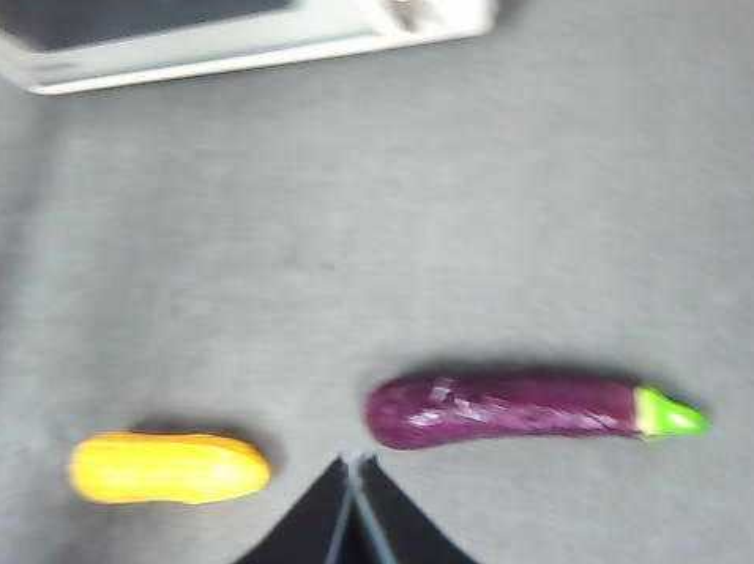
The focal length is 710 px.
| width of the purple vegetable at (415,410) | 3.2 centimeters. |
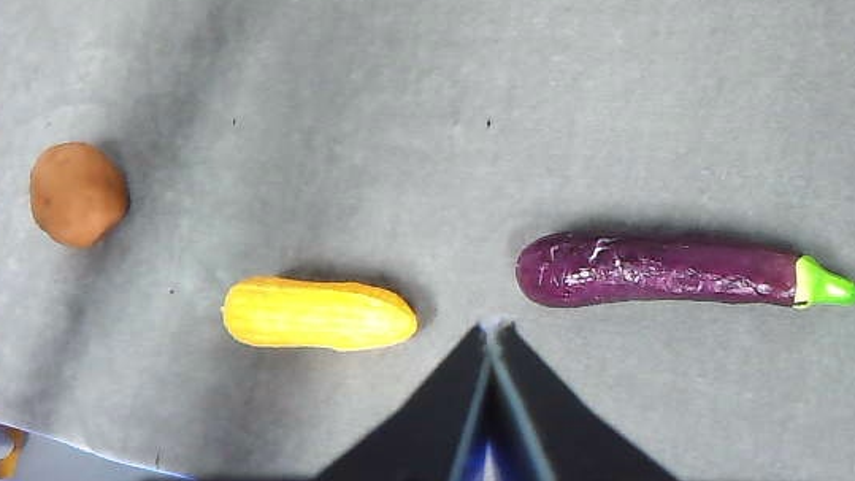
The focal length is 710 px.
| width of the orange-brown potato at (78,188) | 7.8 centimeters. |
